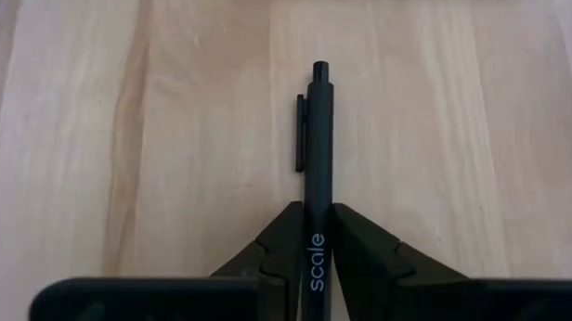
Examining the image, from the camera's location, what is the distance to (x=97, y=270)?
0.341ft

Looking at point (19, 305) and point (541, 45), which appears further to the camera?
point (541, 45)

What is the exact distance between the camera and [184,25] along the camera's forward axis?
0.394ft

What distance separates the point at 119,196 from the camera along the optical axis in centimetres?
10.9

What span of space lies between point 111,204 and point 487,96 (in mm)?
150

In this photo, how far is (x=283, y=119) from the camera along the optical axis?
0.115 metres

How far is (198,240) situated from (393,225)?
0.070 m

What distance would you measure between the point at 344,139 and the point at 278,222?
4.5 cm

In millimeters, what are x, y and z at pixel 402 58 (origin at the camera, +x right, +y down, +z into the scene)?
(47, -41, 120)

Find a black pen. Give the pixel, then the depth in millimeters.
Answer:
(318, 173), 101 millimeters

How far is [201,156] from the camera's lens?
11.2cm

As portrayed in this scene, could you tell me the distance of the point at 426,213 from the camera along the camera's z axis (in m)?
0.111

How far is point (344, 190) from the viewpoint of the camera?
111mm

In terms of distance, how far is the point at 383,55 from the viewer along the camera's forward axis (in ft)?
0.395

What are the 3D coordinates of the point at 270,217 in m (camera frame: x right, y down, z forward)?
(-0.005, 0.020, 0.104)

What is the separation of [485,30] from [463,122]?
42mm
